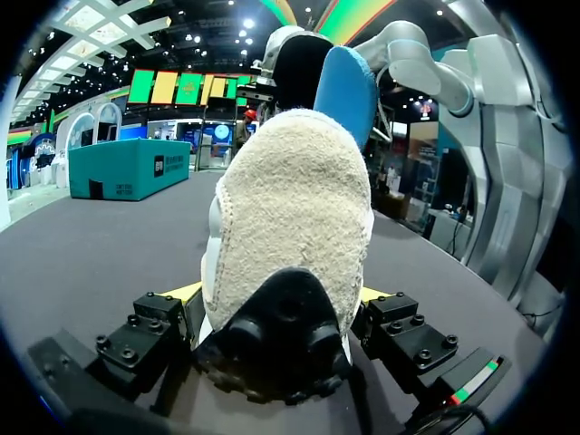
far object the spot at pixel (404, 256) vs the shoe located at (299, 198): spot at pixel (404, 256)
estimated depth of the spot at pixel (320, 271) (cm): 6.4
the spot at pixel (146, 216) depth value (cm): 26.8
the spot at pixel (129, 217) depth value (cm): 24.8
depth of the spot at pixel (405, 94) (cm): 334.1
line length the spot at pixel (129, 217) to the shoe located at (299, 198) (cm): 32.4
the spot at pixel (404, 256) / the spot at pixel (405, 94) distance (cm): 523.5
